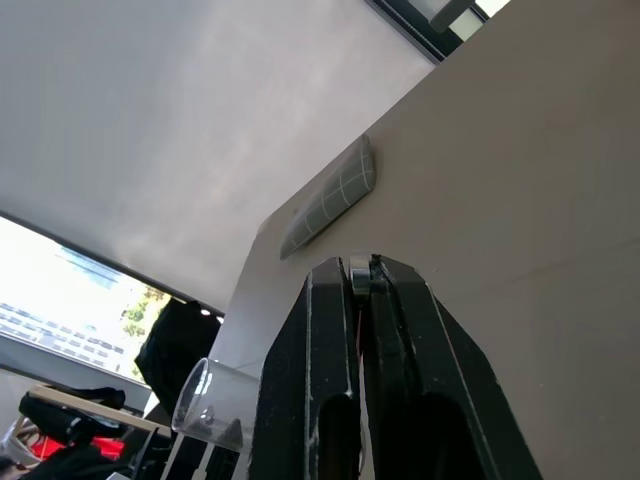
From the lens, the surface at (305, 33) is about 790mm away.
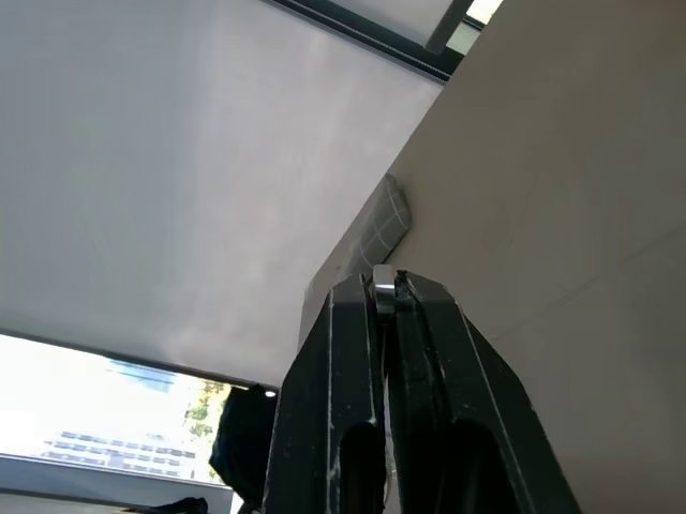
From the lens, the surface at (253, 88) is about 837mm away.
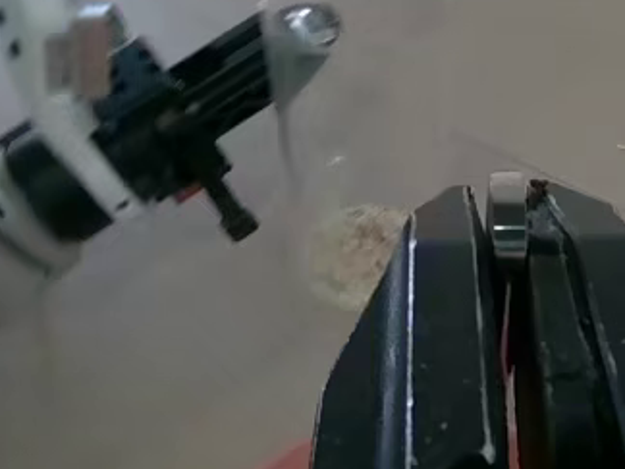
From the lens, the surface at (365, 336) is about 69mm away.
